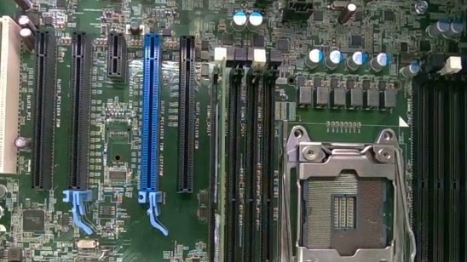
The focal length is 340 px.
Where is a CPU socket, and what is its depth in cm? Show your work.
Location: (346, 230)
Edge pixels: (281, 212), (408, 212)
Apparent size = 408 − 281 = 127 px
Real size ≈ 7.7 cm
Distance = focal length × real size / apparent size = 340 × 7.7 / 127 = 20.6 cm
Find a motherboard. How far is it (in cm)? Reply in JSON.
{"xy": [166, 141], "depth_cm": 19.8}
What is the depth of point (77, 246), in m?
0.19
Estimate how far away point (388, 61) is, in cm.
20.0
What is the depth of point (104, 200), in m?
0.20
